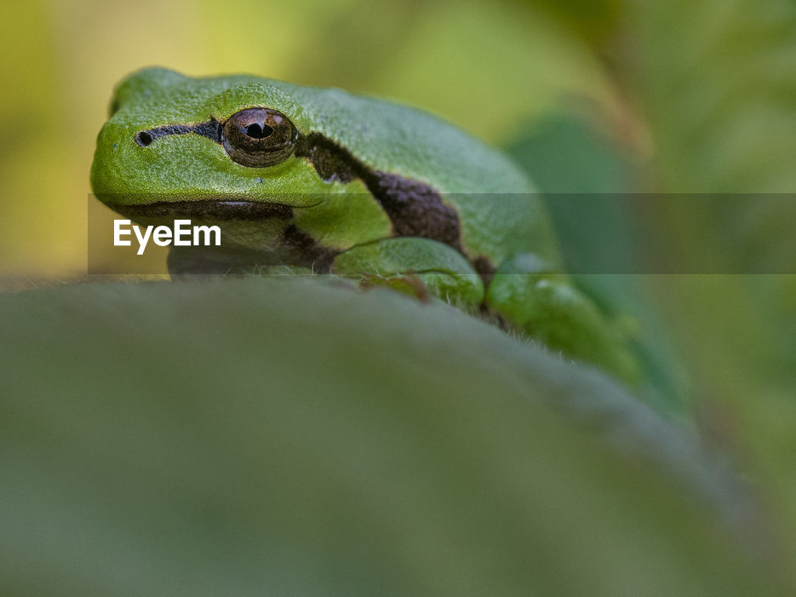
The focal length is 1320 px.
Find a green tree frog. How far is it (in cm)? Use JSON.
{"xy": [344, 198], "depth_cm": 8.8}
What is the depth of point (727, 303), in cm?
6.5
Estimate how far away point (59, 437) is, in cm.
4.6
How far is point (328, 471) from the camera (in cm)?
4.7
